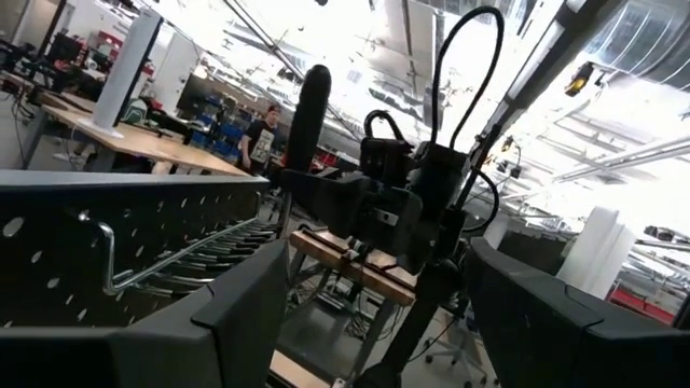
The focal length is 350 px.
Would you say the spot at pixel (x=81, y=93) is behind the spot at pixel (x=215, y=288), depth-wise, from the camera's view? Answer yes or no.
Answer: Yes
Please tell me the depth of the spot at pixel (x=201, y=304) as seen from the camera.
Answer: ~2.6 inches
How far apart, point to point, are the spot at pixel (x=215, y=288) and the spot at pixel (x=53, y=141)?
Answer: ~154.7 inches
